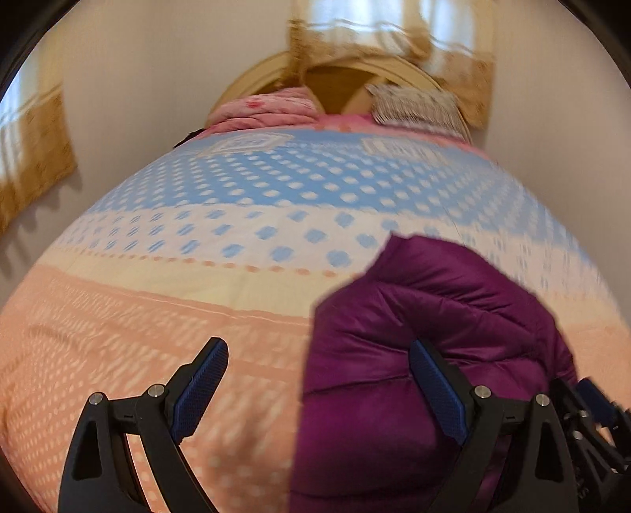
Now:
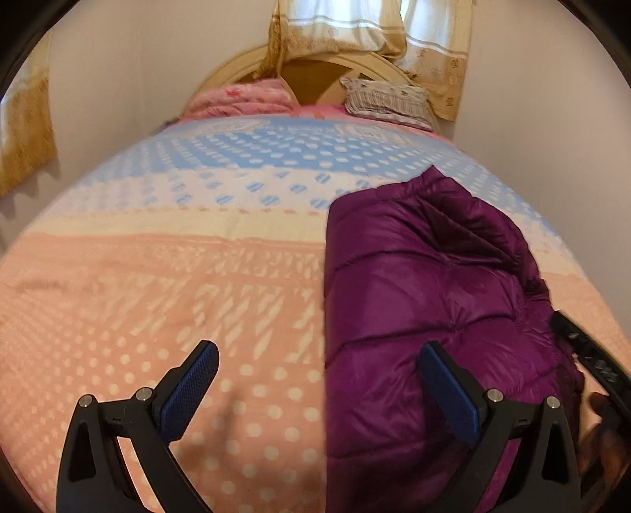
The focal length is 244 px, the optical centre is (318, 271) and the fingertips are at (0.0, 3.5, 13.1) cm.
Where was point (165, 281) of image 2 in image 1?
[166, 357]
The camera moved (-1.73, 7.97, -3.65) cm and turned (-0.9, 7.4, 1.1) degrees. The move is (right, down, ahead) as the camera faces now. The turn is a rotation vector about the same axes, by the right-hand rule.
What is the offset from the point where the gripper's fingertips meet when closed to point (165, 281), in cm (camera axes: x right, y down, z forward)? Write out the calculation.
In image 1: (166, 357)
Lens distortion: too large to triangulate
Estimated depth ≈ 22.0 cm
Right of the camera ≈ -16.1 cm
Down from the camera ≈ 1.0 cm
Offset = (right, down, depth) - fingertips = (-16.1, 1.0, 22.0) - (0.0, 3.5, 13.1) = (-16.1, -2.5, 8.9) cm
Would closing now pinch that exact spot? no
